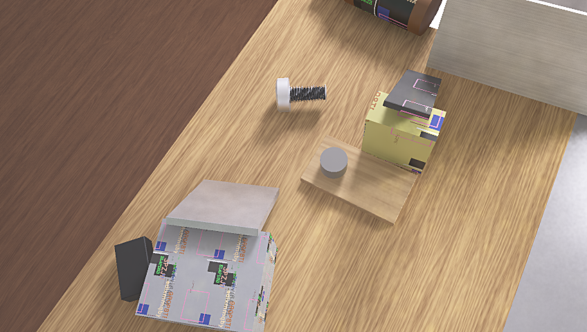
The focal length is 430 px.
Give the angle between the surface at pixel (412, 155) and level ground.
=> approx. 90 deg
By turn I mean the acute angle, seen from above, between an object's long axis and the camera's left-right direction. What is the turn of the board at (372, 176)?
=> approx. 30 deg
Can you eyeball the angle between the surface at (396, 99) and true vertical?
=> approx. 50 deg
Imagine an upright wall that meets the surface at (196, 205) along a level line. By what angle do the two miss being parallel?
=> approx. 44 deg
